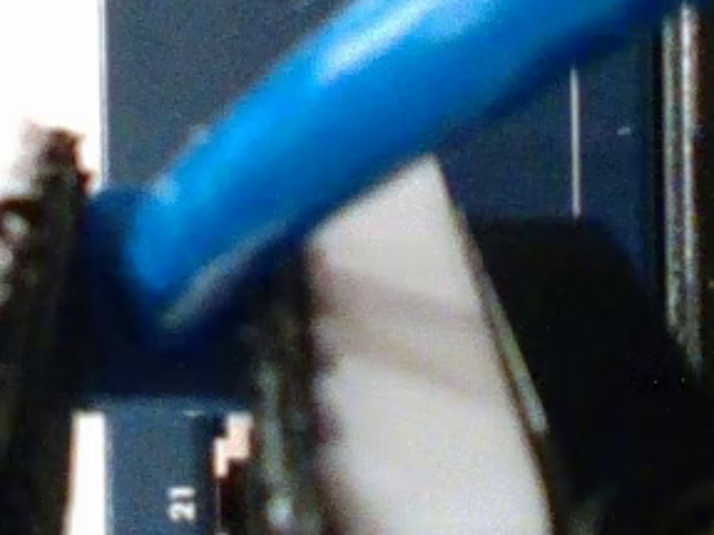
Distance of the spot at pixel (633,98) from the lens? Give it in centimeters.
11.6
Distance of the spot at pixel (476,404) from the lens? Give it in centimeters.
7.4
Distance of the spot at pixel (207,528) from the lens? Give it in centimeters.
12.3
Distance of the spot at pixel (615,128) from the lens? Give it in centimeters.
11.6
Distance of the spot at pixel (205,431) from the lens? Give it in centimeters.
12.2
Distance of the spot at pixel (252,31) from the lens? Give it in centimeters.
11.8
